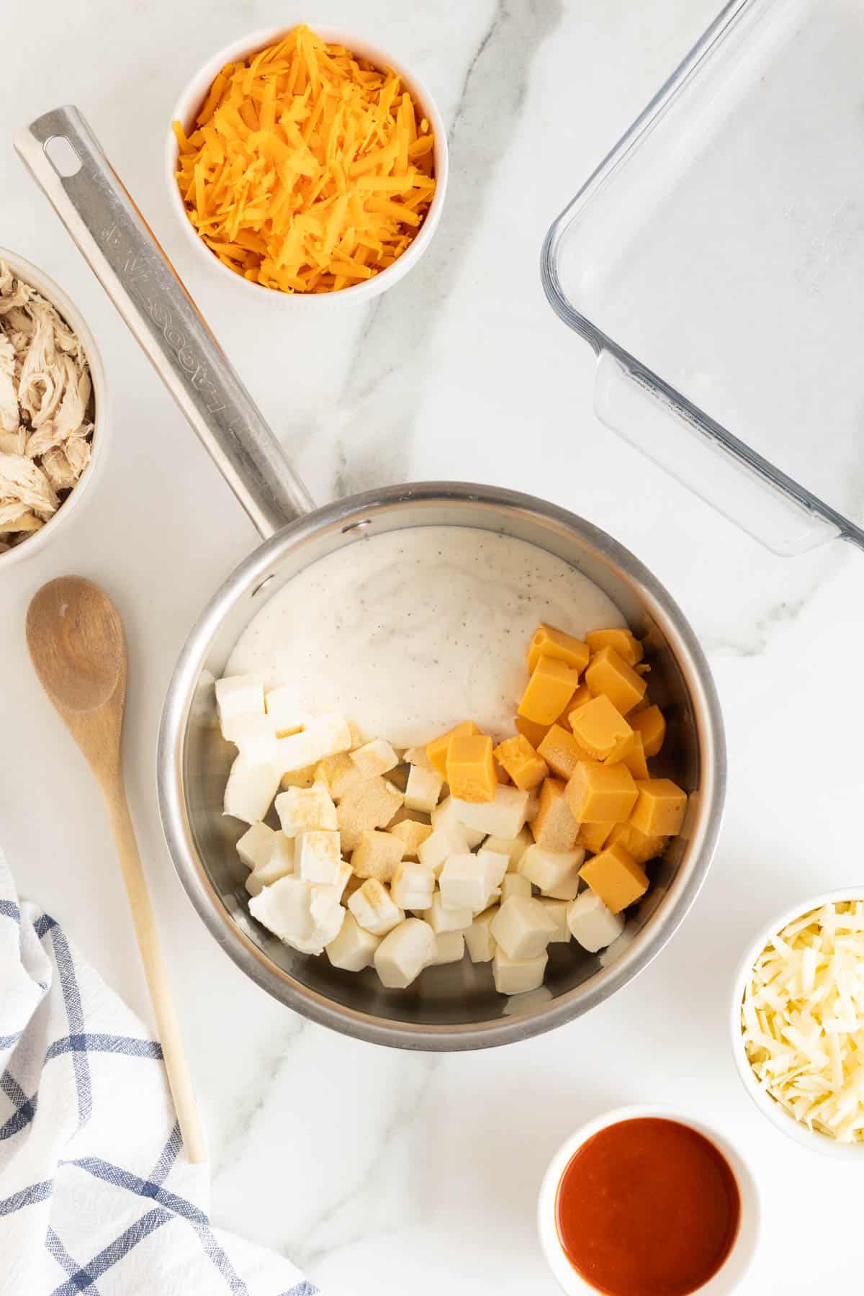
Prompt: Depth to the wooden spoon, please.
Options: 66.0 centimetres | 141.0 centimetres
Response: 66.0 centimetres

Prompt: Quick one: depth of the bowl of shredded cheddar located at x=309, y=165?
Options: 15.6 centimetres | 30.9 centimetres | 7.9 centimetres | 61.0 centimetres
Response: 61.0 centimetres

Prompt: Estimate, in the real 3D scene, the distance from the wooden spoon located at x=95, y=726 to the stainless steel saucepan located at x=296, y=550.
Options: 95.1 centimetres | 47.4 centimetres | 23.6 centimetres | 11.8 centimetres
Response: 11.8 centimetres

Prompt: So how far away from us is the stainless steel saucepan in this picture?
Options: 132.3 centimetres | 61.5 centimetres
Response: 61.5 centimetres

Prompt: how far is it the bowl of shredded cheddar located at x=309, y=165 to the white ceramic bowl located at x=356, y=48
Options: 15.8 centimetres | 6.5 centimetres | 4.2 centimetres | 10.1 centimetres
Response: 6.5 centimetres

Prompt: From this vantage point, how far off is the spot at pixel x=787, y=443?
Options: 62.5 centimetres | 205.2 centimetres | 113.3 centimetres | 34.5 centimetres
Response: 62.5 centimetres

Prompt: How far away from the viewer does the spot at pixel x=142, y=938 sit?
Options: 66.0 centimetres | 111.2 centimetres
Response: 66.0 centimetres

Prompt: Work out how far the spot at pixel x=637, y=1032 is from the camera's viewpoint.
Options: 146.1 centimetres | 30.6 centimetres | 14.0 centimetres | 66.8 centimetres
Response: 66.8 centimetres

